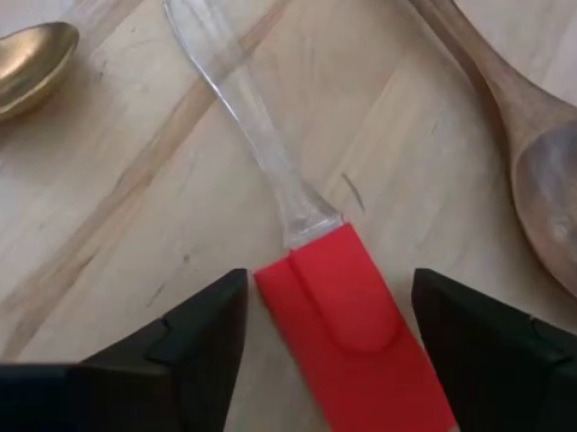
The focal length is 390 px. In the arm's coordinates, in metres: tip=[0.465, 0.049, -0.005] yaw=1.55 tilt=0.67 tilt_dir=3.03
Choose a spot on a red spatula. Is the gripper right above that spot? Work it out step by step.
Red spatula: at (356, 324)
Going straight down, the gripper lands at: (329, 285)
Gap right in the picture ≈ 0.005 m
Gap up in the picture ≈ -0.011 m
Picture right, in the arm's axes = (cos(yaw), sin(yaw)) = (cos(1.55), sin(1.55)) = (0.021, 1.000)
Picture up, in the arm's axes = (-sin(yaw), cos(yaw)) = (-1.000, 0.021)
Move = gap right × picture right + gap up × picture up = 0.005 × (0.021, 1.000) + (-0.011) × (-1.000, 0.021) = (0.011, 0.005) m
Target = tip + move = (0.465, 0.049) + (0.011, 0.005) = (0.476, 0.054) m
Distance to move = √(0.011² + 0.005²) = 0.012 m
Lined up (within 0.02 m)? 0.012 < 0.02, so yes
